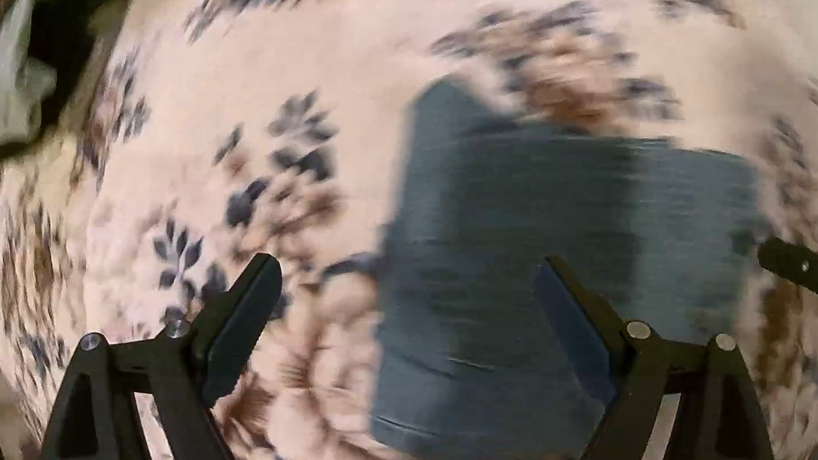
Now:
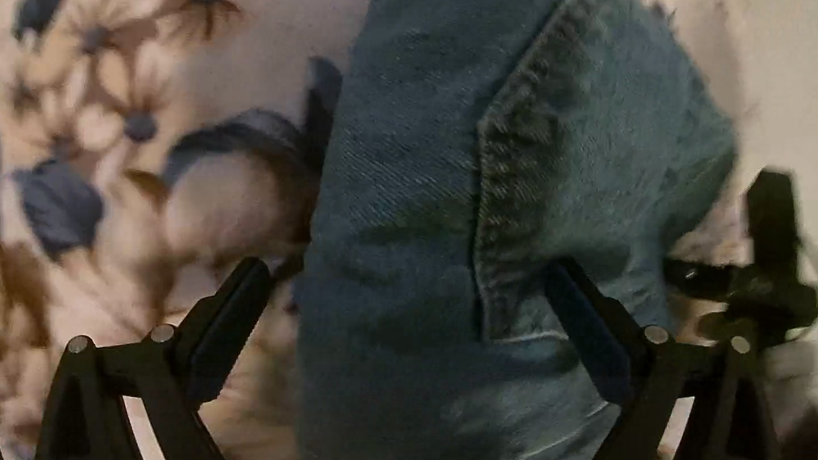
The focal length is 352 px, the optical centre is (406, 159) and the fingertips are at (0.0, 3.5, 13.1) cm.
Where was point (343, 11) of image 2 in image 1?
[395, 198]
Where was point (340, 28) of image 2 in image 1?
[395, 207]
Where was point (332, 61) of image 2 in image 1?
[394, 224]
